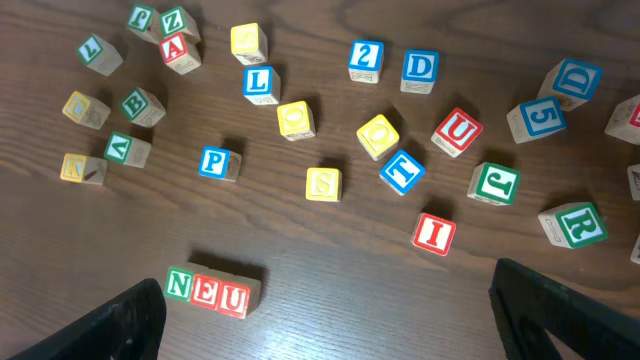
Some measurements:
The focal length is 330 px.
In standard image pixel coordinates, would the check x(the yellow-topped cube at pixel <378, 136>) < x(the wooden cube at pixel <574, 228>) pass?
yes
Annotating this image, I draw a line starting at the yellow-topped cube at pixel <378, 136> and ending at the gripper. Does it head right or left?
left
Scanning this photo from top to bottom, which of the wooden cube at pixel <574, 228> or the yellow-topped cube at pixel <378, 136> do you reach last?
the wooden cube
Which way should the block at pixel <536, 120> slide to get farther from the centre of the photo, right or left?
right
